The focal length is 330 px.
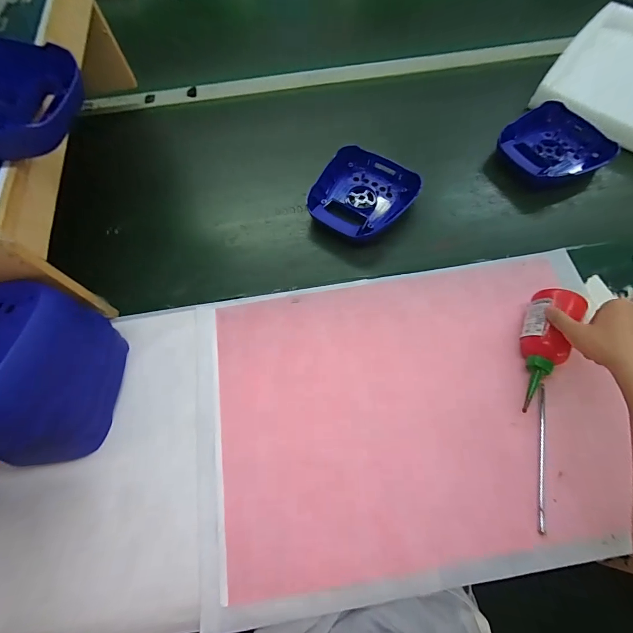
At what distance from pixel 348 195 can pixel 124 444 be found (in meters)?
0.526

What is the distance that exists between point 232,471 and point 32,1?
0.726 metres

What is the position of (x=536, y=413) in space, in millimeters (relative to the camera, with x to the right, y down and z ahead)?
(286, 126, 435)

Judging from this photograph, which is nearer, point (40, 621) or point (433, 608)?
point (40, 621)

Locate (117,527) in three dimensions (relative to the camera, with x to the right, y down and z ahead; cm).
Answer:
(-24.5, 26.0, 41.1)

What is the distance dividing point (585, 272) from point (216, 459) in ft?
2.013

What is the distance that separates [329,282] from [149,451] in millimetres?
356

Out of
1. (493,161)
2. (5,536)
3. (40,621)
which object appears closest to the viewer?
(40,621)

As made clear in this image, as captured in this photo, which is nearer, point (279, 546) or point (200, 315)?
point (279, 546)

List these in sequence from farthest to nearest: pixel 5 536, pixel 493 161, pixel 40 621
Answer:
pixel 493 161 → pixel 5 536 → pixel 40 621

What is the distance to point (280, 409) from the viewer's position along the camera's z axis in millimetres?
460

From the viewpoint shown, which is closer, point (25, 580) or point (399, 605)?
point (25, 580)

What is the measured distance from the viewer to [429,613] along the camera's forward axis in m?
0.438

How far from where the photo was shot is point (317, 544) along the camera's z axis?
0.409 meters

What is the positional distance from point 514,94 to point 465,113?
100mm

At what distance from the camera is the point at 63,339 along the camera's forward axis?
1.245 ft

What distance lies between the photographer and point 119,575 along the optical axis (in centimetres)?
38.8

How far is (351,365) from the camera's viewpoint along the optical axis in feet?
1.565

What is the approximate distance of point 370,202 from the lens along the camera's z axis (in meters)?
0.593

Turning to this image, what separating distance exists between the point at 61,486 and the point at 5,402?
171 millimetres

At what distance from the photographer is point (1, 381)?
0.324 m

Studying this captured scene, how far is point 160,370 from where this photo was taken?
0.481 metres

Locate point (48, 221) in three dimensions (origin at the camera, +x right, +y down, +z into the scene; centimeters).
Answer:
(-32.3, -11.4, 40.3)
